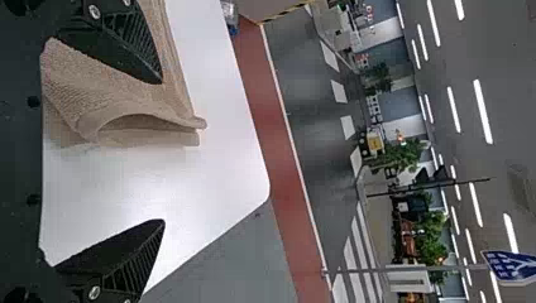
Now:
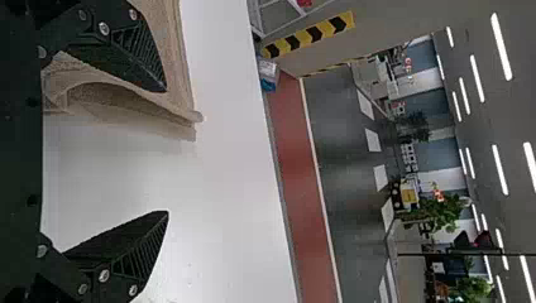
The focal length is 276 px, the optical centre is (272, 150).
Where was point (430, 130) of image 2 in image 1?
[392, 80]
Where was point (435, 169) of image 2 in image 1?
[398, 118]
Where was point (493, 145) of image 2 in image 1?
[448, 87]
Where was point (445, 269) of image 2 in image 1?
[409, 207]
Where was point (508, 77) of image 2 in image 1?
[461, 17]
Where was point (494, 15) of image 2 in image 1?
out of view
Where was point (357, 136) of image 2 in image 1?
[323, 87]
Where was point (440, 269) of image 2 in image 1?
[405, 208]
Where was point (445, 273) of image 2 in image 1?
[409, 210]
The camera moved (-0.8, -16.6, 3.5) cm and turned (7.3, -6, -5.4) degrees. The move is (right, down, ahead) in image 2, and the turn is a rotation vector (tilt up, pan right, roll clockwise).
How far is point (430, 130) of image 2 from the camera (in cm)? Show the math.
Match in image 1: (392, 80)
Lens distortion: small
Without the rotation = (392, 80) rotated by (-7.3, 6, 5.4) degrees = (430, 127)
Parallax in y = 127 - 130 = -3 px, too small to triangulate
Estimated depth ≈ 1371.8 cm
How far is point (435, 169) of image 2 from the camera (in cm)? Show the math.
Match in image 1: (398, 118)
Lens distortion: small
Without the rotation = (398, 118) rotated by (-7.3, 6, 5.4) degrees = (435, 166)
Parallax in y = 166 - 169 = -3 px, too small to triangulate
Estimated depth ≈ 1392.4 cm
